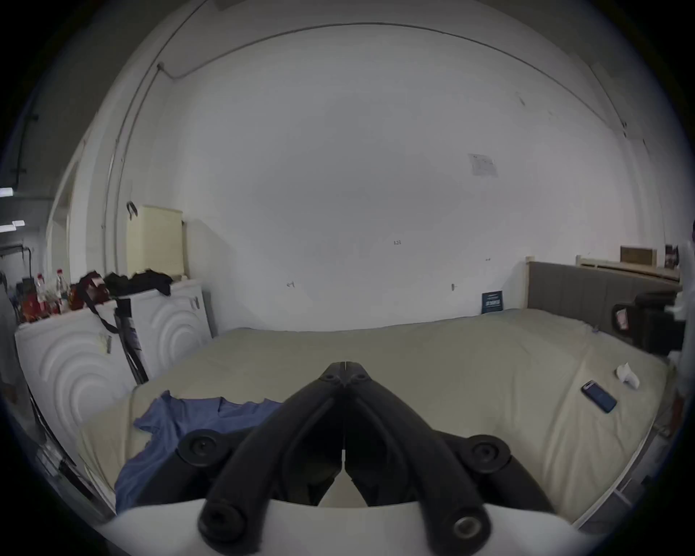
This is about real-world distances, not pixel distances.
**Question:** how far is it the spot at (209,289) to the spot at (275,129)
**Answer:** Somewhere around 1.195 m.

**Question:** how far is it the spot at (390,208) to the spot at (405,187)
**Answer:** Somewhere around 0.162 m.

**Question:** how far is it the spot at (261,132) to the spot at (193,362)
**Answer:** Somewhere around 1.425 m.

**Question:** i need the depth for the spot at (261,132)
**Answer:** It's about 1.083 m away.

**Question:** What's the depth to the spot at (390,208)?
**Answer:** Its depth is about 1.121 m.

**Question:** Guess how far the spot at (422,171) is from the lens.
**Answer:** Somewhere near 1.083 m.

**Question:** Need to know the nearer one: the spot at (193,362) or the spot at (275,129).
**Answer:** The spot at (193,362) is nearer the lens.

